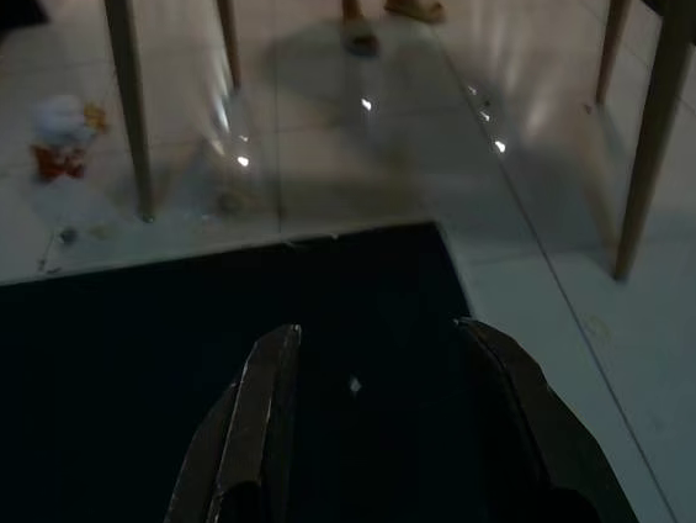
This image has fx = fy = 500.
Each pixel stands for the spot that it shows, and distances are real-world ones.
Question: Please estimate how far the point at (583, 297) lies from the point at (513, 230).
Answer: approximately 21.2 centimetres

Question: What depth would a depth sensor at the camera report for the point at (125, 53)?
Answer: approximately 92.6 centimetres

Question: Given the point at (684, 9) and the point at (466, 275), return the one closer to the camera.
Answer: the point at (684, 9)

